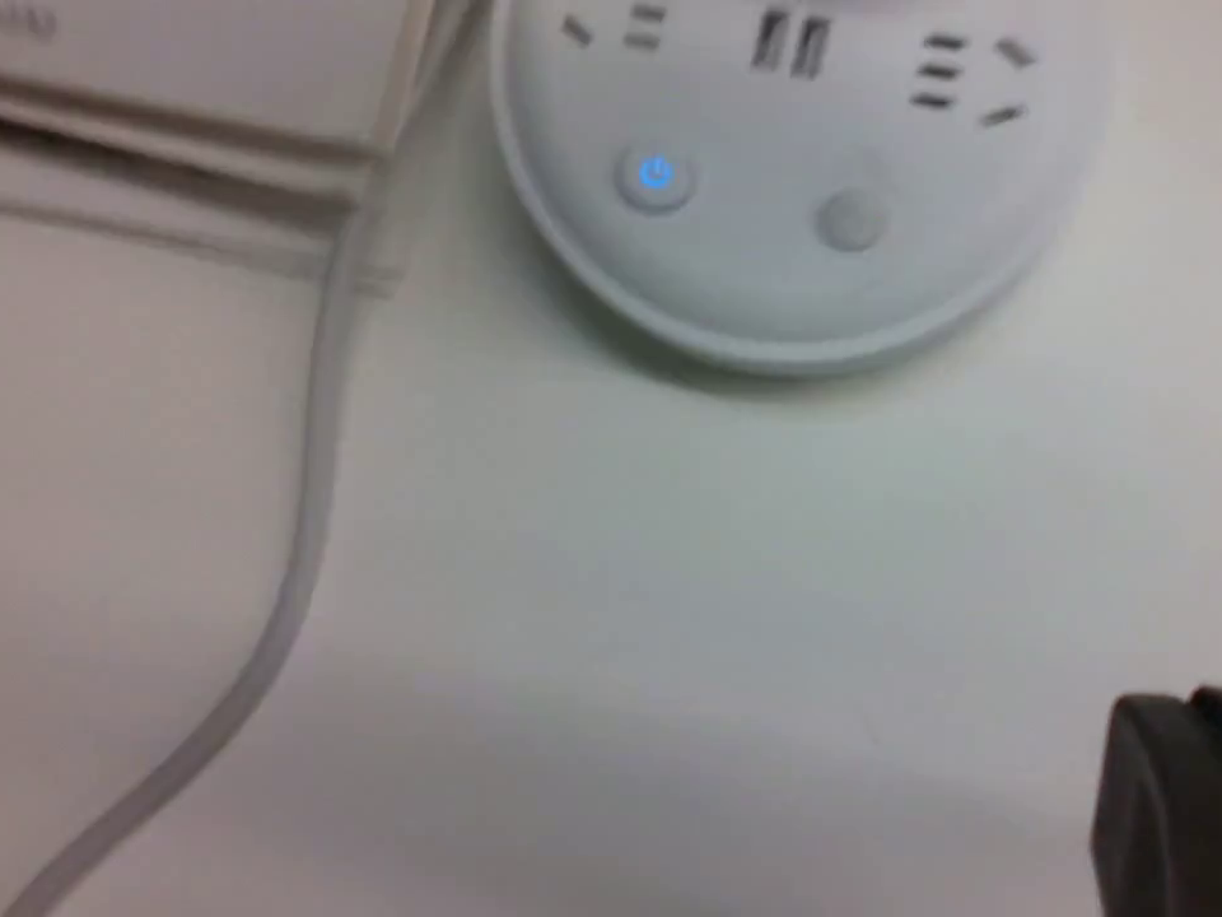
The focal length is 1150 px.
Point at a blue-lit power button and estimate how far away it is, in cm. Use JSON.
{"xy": [653, 173], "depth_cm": 24.4}
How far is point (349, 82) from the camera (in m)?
0.247
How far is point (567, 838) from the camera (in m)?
0.264
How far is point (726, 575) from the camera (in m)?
0.267
